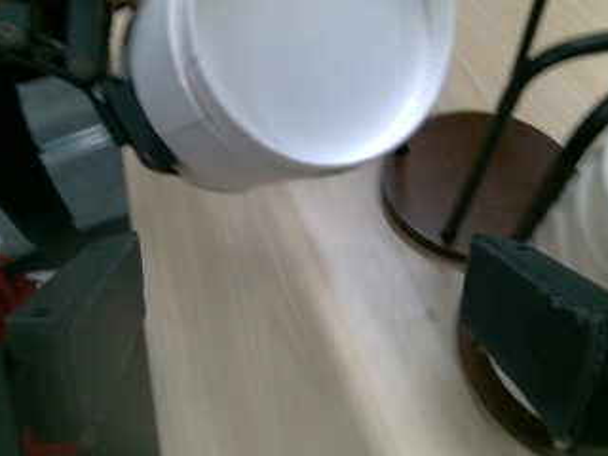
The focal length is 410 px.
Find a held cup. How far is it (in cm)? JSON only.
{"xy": [291, 86], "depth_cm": 9.3}
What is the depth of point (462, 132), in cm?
25.8
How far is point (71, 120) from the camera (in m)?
1.405
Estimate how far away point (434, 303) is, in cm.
21.6
